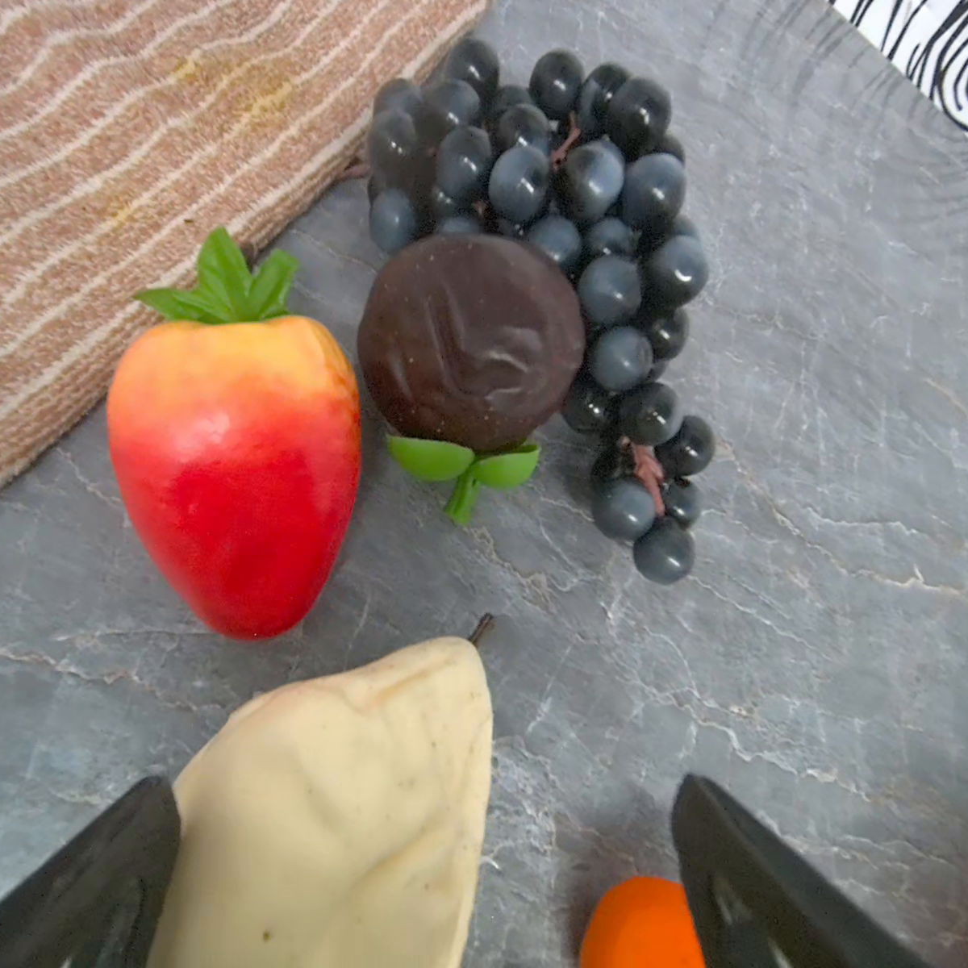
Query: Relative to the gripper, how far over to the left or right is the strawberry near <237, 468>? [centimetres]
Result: Left: 3.9 centimetres.
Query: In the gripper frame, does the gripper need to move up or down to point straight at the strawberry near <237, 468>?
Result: Up.
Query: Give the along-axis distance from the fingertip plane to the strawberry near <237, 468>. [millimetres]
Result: 43 millimetres.
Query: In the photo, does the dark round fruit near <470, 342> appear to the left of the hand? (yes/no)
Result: No.
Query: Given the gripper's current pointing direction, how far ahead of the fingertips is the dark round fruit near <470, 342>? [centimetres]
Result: 6.7 centimetres.
